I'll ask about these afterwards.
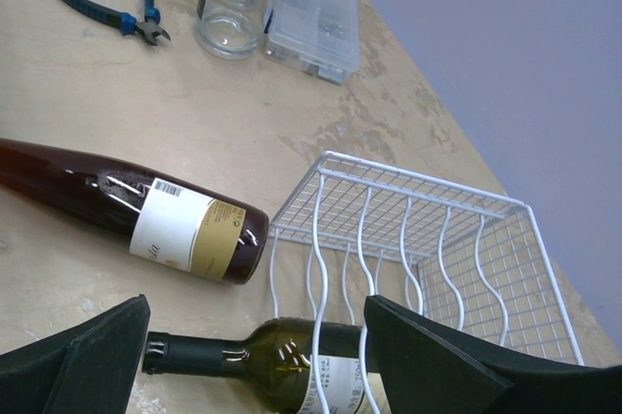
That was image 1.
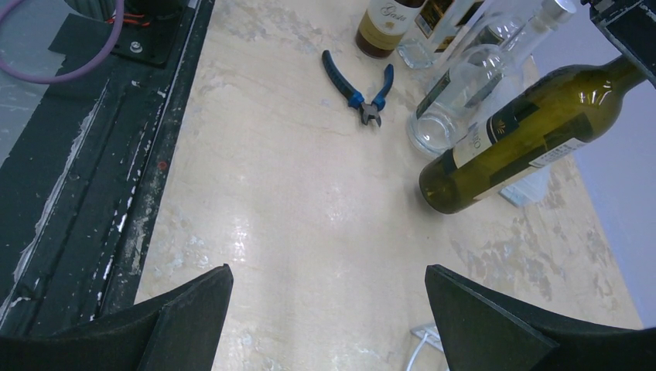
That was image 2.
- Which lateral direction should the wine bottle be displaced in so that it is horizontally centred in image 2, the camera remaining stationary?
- Left.
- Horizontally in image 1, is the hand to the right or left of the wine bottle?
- Right.
